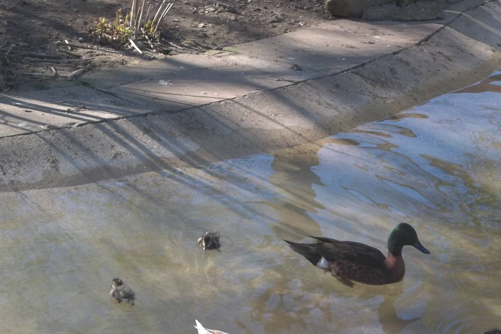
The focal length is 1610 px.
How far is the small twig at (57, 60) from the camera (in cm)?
517.3
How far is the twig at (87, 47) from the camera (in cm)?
531.9
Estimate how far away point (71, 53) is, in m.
5.247
